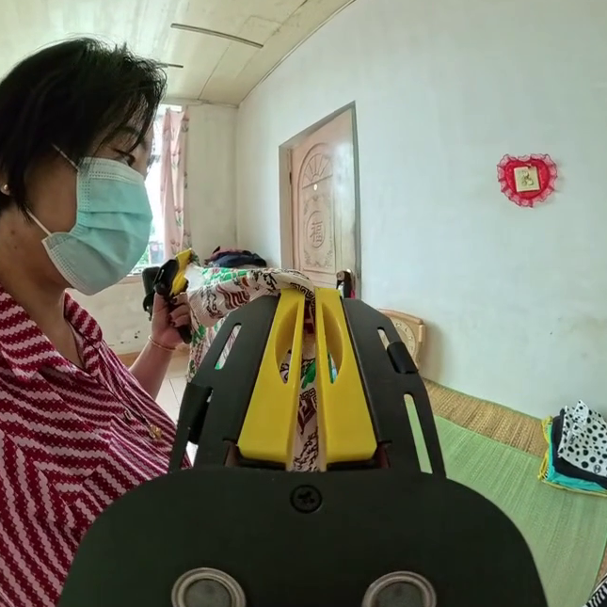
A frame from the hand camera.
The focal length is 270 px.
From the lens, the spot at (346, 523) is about 4 centimetres away.
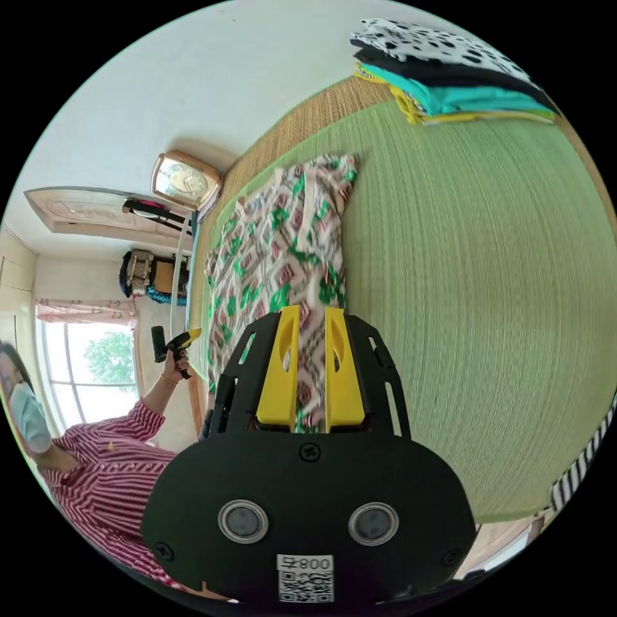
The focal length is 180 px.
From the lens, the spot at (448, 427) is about 13 centimetres away.
